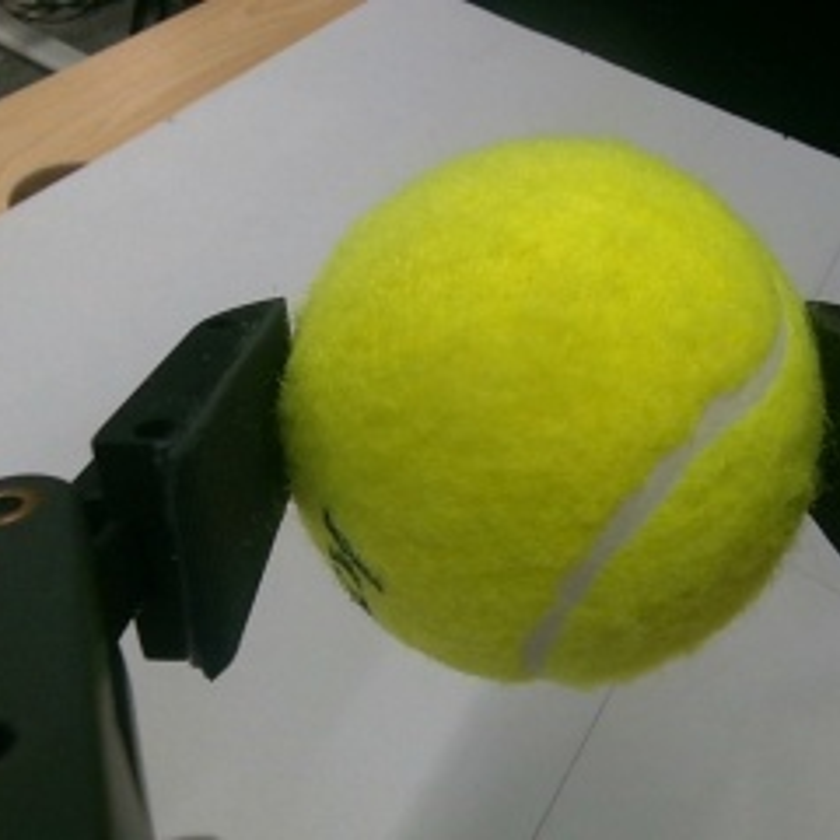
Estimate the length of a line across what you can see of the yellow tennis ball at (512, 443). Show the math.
Actual size ≈ 6.7 cm
Edge pixels: (336, 569), (772, 258)
Size in the image = √((772 − 336)² + (569 − 258)²) = 536 px
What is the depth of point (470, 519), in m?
0.083
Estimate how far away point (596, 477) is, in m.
0.080
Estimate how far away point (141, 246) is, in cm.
31.1
